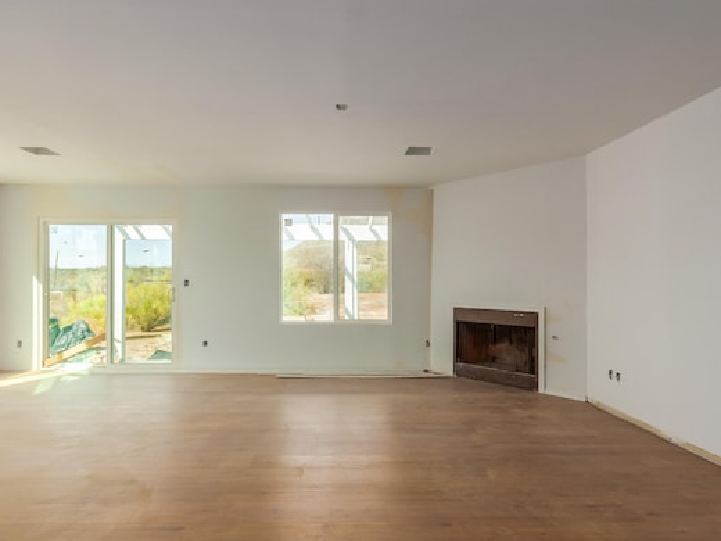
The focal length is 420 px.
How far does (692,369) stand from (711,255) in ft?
2.75

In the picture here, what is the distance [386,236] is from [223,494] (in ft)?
13.2

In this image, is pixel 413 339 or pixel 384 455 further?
pixel 413 339

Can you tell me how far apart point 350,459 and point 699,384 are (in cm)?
256

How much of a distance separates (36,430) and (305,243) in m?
3.55

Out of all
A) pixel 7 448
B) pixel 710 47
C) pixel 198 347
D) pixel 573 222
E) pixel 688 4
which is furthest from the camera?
pixel 198 347

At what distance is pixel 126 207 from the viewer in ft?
18.3

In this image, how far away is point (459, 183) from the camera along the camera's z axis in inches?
217

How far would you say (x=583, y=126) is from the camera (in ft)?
11.9

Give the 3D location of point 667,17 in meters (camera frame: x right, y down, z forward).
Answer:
(1.46, -1.21, 2.10)

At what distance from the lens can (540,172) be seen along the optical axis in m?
4.80

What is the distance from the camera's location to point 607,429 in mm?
3592

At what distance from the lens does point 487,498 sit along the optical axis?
2395 mm

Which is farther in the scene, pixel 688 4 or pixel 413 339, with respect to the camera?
pixel 413 339

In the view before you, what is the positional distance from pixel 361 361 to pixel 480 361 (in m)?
1.54

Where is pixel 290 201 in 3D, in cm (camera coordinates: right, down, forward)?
(-97, -94, 572)

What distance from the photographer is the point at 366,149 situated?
4042 millimetres

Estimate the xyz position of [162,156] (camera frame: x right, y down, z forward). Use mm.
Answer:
(-2016, -1164, 4178)

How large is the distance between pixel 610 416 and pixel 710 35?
3.08m

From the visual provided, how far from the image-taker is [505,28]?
6.98ft

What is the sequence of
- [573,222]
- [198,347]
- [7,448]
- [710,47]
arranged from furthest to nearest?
[198,347] → [573,222] → [7,448] → [710,47]

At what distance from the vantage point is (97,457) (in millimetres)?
2835

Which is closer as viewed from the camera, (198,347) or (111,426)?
(111,426)
